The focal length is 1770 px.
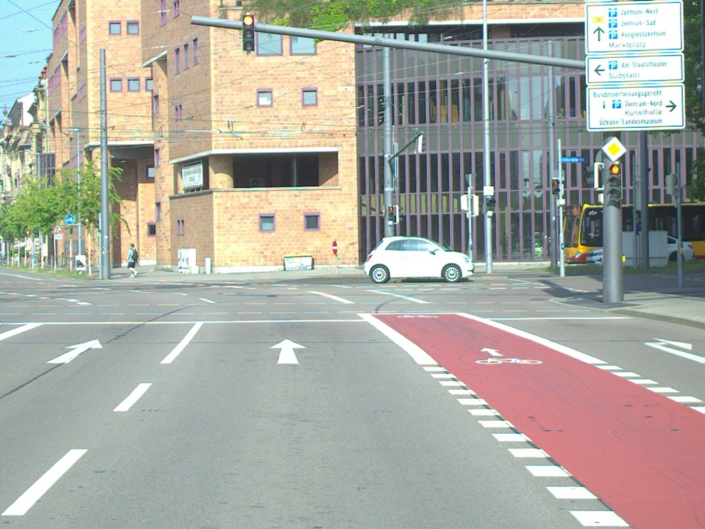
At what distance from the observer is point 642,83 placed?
40.5 m

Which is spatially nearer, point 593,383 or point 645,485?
point 645,485

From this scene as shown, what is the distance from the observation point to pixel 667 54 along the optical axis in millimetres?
40370

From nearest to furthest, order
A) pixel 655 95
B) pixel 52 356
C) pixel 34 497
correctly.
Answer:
1. pixel 34 497
2. pixel 52 356
3. pixel 655 95

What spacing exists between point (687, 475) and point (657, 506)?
137cm

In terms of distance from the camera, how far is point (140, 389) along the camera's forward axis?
1784 cm

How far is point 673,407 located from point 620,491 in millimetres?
5544

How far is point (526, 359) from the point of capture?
2204 centimetres

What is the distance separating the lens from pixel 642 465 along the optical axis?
1207cm

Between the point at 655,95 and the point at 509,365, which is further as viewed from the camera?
the point at 655,95

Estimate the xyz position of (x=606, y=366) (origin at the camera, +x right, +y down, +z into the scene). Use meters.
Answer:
(3.03, 1.20, 21.12)

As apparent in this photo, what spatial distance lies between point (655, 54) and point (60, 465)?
3054 cm

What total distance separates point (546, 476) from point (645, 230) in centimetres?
6136

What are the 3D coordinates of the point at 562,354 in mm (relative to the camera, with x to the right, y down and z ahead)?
(2747, 1168, 23085)

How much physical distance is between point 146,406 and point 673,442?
504cm

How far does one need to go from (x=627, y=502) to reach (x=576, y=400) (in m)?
6.60

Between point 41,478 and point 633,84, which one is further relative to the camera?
point 633,84

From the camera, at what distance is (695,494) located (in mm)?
10719

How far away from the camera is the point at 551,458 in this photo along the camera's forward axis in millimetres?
12531

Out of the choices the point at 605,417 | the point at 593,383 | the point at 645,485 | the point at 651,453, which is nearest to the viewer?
the point at 645,485

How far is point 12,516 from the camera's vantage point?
968 centimetres

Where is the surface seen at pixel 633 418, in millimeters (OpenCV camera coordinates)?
(2429, 1321, 15291)

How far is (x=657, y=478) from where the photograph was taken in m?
11.5
